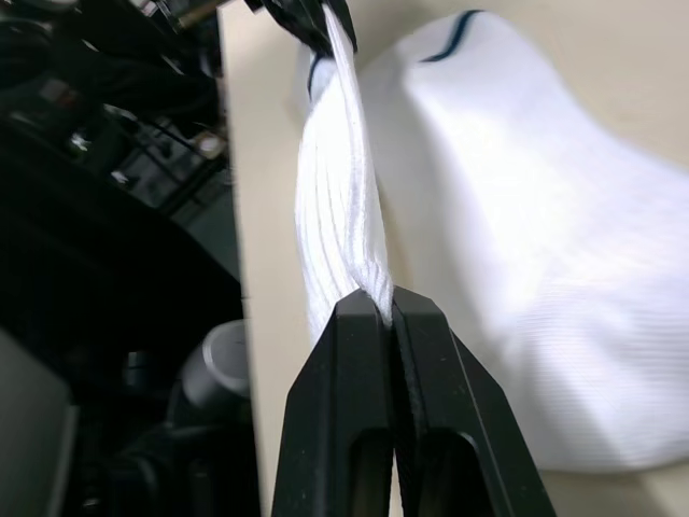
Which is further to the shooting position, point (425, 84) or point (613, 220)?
point (425, 84)

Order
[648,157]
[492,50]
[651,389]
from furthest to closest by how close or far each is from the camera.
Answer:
[492,50], [648,157], [651,389]

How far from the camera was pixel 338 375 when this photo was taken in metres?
0.063

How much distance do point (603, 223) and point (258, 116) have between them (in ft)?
0.754

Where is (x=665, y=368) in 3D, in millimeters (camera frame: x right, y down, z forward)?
(75, 25, 96)

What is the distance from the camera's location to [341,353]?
6.7 cm

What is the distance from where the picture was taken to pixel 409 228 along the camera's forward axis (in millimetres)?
160

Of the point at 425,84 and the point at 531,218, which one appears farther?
the point at 425,84

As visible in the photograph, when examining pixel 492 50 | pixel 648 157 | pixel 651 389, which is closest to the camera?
pixel 651 389

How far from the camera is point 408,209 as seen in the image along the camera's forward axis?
0.165 meters

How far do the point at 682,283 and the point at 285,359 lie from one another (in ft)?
0.430

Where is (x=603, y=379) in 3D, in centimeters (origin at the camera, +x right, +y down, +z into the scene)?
(6.4, 2.9, 10.2)

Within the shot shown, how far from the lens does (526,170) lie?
14.3cm

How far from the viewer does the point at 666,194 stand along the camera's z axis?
0.375 feet

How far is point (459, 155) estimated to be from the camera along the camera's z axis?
0.533 feet

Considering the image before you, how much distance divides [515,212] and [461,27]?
114 mm

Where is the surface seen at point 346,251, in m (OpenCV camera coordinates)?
(0.001, -0.002, 0.110)

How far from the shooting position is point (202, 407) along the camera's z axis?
1.148 ft

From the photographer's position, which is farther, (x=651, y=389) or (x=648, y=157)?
(x=648, y=157)

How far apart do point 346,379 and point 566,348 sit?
0.075m

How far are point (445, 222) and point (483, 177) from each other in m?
0.021

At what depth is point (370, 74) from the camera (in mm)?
226

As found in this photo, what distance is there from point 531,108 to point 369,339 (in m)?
0.128
